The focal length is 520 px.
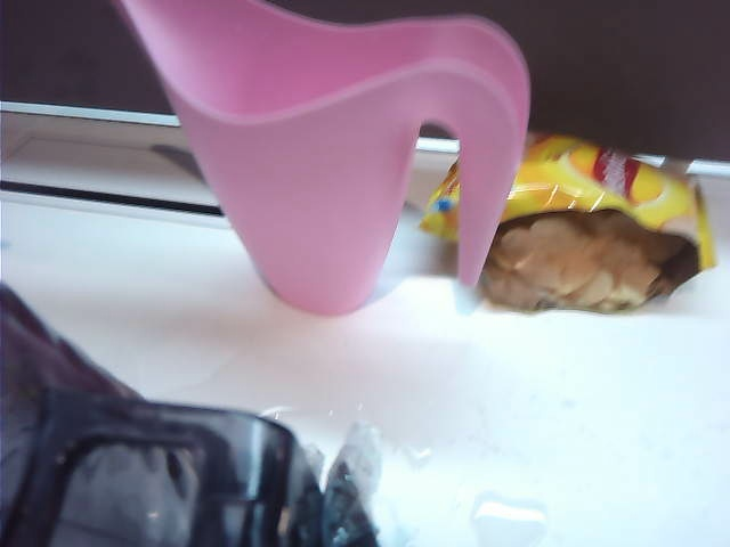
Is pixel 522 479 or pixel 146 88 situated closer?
pixel 522 479

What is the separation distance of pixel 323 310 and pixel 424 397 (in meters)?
0.10

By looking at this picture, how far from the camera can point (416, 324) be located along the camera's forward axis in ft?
1.29

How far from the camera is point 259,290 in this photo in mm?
426

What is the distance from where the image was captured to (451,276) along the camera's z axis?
42.8 centimetres

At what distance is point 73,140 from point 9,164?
7.0 cm

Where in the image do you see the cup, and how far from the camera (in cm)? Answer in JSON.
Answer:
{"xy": [314, 194], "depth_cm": 28.9}

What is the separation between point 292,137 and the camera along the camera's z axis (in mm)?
255

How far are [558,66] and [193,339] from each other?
37.2cm

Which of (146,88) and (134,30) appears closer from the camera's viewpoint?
(134,30)

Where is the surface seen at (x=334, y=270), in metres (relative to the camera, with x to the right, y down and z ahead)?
(-0.025, -0.001, 0.351)

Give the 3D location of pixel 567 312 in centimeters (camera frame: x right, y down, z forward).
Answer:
(14.9, 3.1, 39.6)

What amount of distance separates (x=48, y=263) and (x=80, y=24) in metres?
0.25

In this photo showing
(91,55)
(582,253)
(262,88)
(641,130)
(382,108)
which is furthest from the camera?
(91,55)

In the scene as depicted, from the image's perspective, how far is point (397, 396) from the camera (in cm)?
35.1

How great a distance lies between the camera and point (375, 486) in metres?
0.31

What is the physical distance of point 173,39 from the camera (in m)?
0.30

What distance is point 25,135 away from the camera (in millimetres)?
616
